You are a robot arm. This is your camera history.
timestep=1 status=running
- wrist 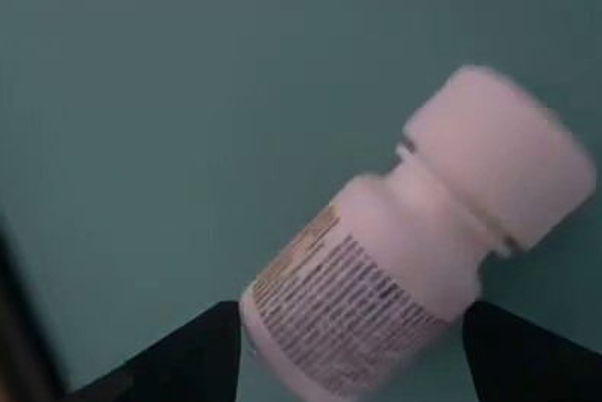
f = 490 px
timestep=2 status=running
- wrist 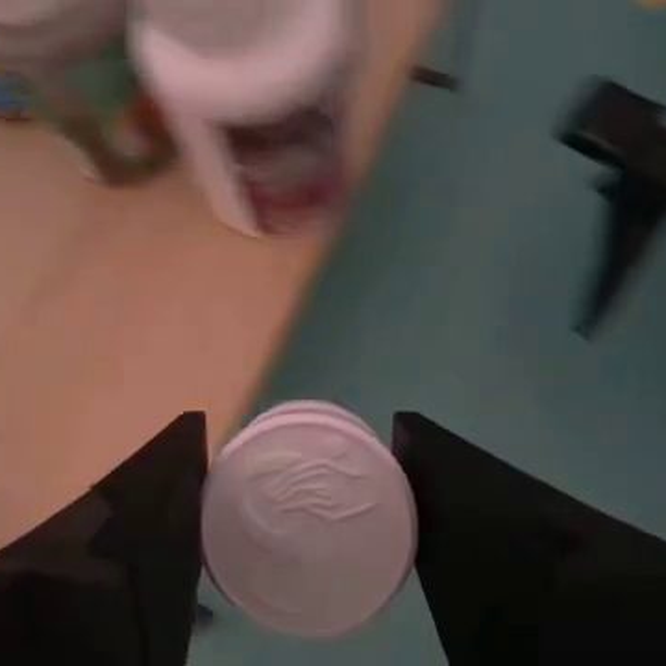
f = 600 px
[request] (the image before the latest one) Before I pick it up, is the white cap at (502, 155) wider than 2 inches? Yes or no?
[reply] No.
